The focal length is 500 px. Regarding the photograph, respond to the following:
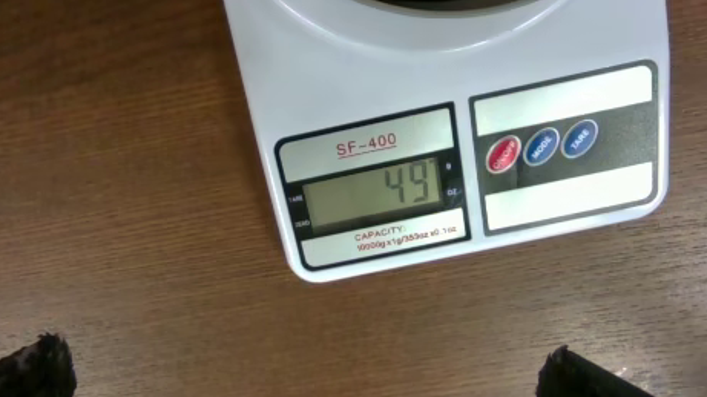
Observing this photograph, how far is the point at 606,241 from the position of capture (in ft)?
0.729

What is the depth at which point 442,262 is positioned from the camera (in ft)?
0.723

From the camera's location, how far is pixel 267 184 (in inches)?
8.27

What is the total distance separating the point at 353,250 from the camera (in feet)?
0.658

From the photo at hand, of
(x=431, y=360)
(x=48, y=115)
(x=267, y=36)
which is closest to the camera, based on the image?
(x=267, y=36)

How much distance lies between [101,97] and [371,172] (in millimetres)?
117

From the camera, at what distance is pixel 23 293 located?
0.700 feet

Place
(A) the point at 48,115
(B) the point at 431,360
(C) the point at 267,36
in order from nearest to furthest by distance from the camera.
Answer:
1. (C) the point at 267,36
2. (A) the point at 48,115
3. (B) the point at 431,360

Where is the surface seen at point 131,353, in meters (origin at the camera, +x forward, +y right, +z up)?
(0.221, -0.102, -0.071)

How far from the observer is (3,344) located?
0.713ft

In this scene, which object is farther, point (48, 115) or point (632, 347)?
point (632, 347)

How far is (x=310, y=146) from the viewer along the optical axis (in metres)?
0.187

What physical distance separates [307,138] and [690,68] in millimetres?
159

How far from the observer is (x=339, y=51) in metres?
0.178

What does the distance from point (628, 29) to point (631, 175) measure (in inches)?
2.14

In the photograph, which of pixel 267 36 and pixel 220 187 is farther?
pixel 220 187

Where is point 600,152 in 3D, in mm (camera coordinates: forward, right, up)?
(196, 93, 18)

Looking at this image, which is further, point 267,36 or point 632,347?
point 632,347

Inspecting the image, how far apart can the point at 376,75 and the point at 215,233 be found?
96 mm

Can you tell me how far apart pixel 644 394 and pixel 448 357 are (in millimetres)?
157

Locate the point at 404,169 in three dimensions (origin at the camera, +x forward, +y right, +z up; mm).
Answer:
(193, 19, 11)

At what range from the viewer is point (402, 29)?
17.5 centimetres

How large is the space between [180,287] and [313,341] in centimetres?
6.4
